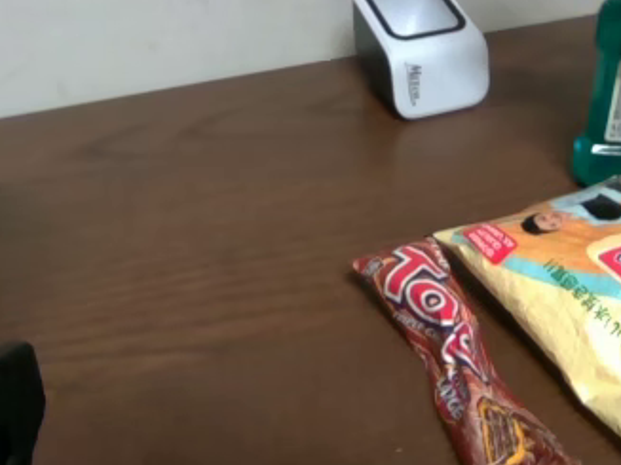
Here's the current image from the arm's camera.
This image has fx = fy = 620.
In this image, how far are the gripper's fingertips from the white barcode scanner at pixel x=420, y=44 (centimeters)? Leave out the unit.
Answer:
42.6
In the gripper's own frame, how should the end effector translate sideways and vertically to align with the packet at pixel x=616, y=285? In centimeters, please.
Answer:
right: 13.0; down: 10.4
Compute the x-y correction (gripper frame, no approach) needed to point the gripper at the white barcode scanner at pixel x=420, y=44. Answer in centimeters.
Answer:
right: 6.8; down: 6.2
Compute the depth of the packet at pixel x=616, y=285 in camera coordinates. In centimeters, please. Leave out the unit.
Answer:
28.2
